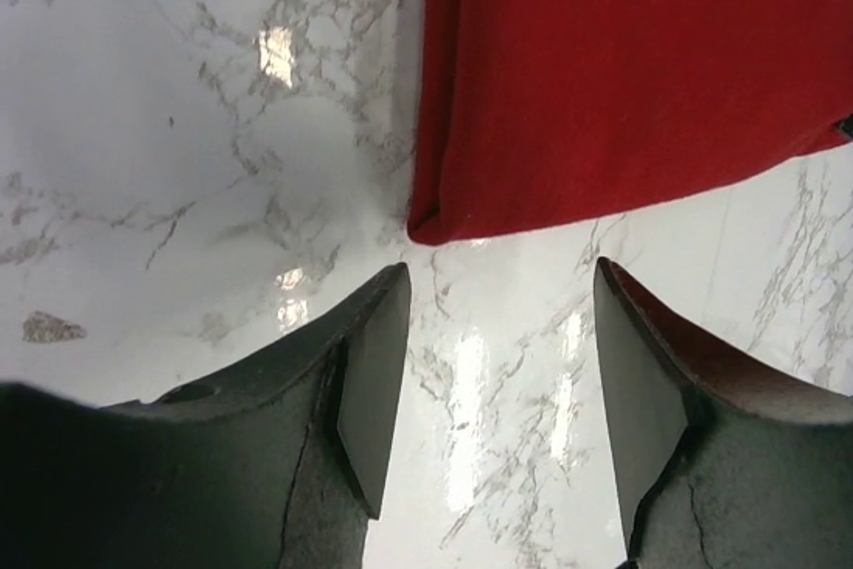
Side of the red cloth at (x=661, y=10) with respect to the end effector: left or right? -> For the red cloth at (x=661, y=10), it's right.
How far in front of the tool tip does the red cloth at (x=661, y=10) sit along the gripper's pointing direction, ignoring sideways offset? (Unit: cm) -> It's 7.4 cm.
